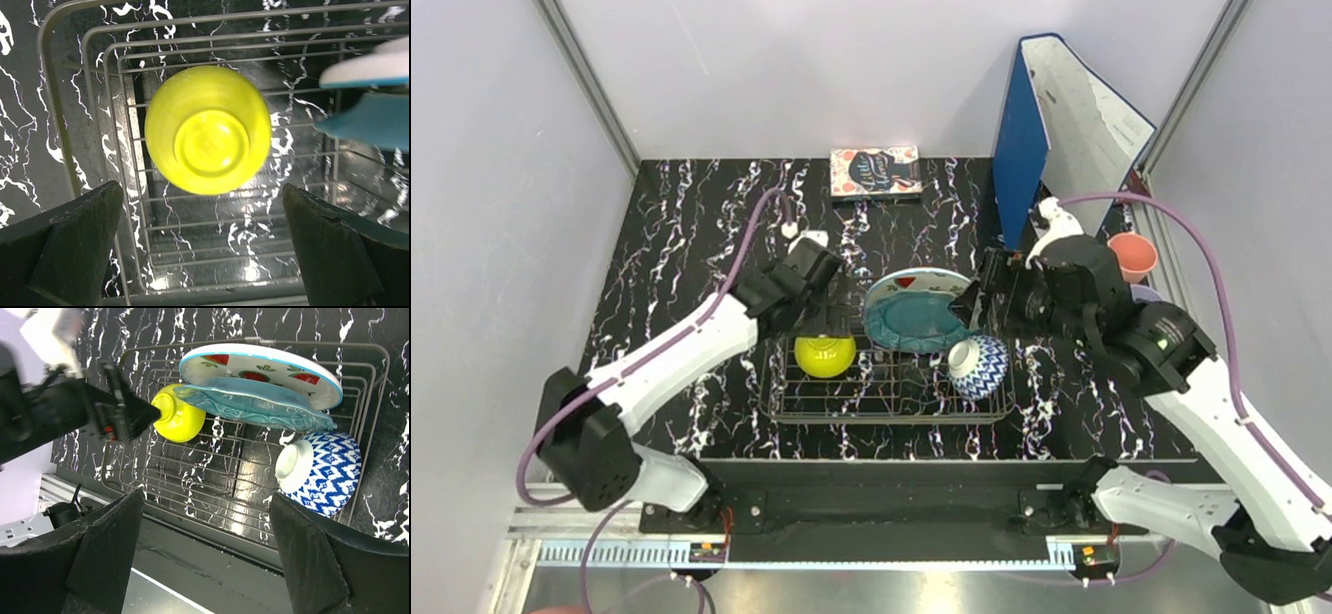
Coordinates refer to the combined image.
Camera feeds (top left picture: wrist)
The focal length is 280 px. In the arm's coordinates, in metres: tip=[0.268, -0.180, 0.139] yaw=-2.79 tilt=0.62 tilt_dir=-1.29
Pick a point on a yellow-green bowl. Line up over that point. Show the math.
Yellow-green bowl: pixel (209, 129)
Going straight down, the gripper lands at: (201, 164)
Offset right in the image ≈ 0.004 m
Offset up in the image ≈ 0.026 m
Image right, in the arm's axes = (cos(yaw), sin(yaw)) = (cos(-2.79), sin(-2.79)) = (-0.939, -0.344)
Image up, in the arm's axes = (-sin(yaw), cos(yaw)) = (0.344, -0.939)
Move = offset right × image right + offset up × image up = 0.004 × (-0.939, -0.344) + 0.026 × (0.344, -0.939) = (0.005, -0.026) m
New position = tip + move = (0.268, -0.180) + (0.005, -0.026) = (0.273, -0.206) m
Length of the move = √(0.005² + (-0.026)²) = 0.026 m
Lined up before the move (within 0.02 m)? 0.026 ≥ 0.02, so no
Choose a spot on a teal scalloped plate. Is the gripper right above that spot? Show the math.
Teal scalloped plate: pixel (383, 119)
Going straight down, the gripper lands at: (201, 164)
Offset right in the image ≈ 0.095 m
Offset up in the image ≈ 0.038 m
Image right, in the arm's axes = (cos(yaw), sin(yaw)) = (cos(-2.79), sin(-2.79)) = (-0.939, -0.344)
Image up, in the arm's axes = (-sin(yaw), cos(yaw)) = (0.344, -0.939)
Move = offset right × image right + offset up × image up = 0.095 × (-0.939, -0.344) + 0.038 × (0.344, -0.939) = (-0.076, -0.068) m
New position = tip + move = (0.268, -0.180) + (-0.076, -0.068) = (0.192, -0.248) m
Length of the move = √((-0.076)² + (-0.068)²) = 0.102 m
Lined up (within 0.02 m)? 0.102 ≥ 0.02, so no
